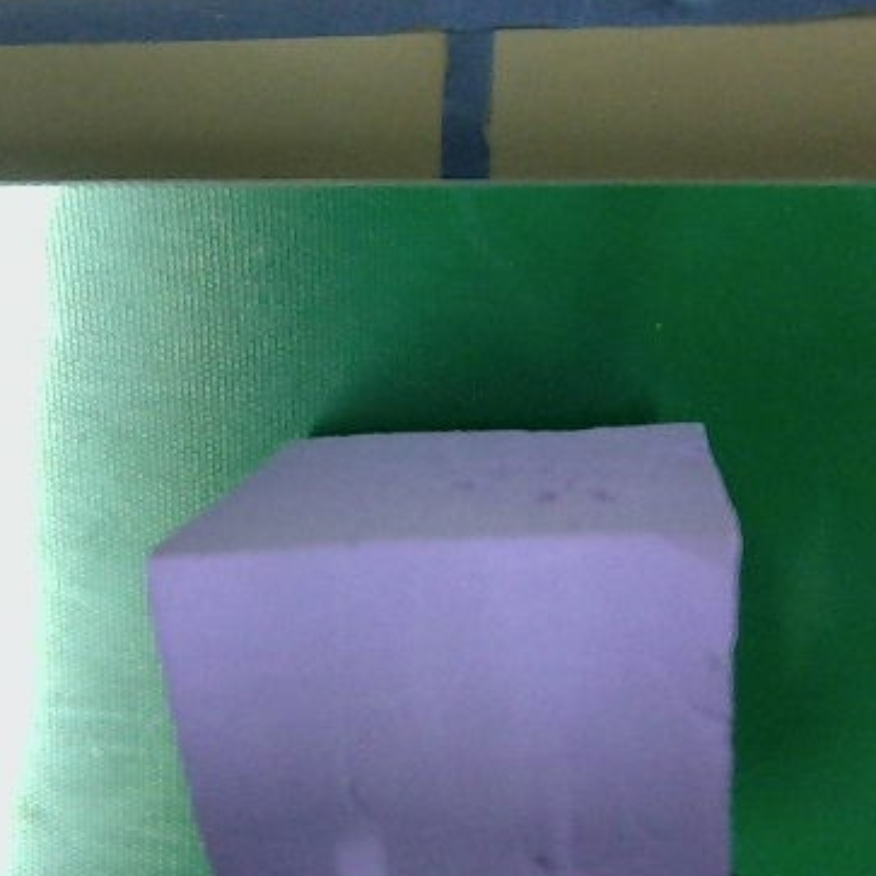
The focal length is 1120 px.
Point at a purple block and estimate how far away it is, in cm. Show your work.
Position in the image: (447, 647)
Edges: (179, 740), (730, 740)
Span in the image = 730 - 179 = 551 px
True span ≈ 5.7 cm
Depth = focal length * true span / span in the image = 1120 * 5.7 / 551 = 11.6 cm
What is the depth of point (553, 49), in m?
0.222
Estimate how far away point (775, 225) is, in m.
0.157
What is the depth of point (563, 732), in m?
0.112
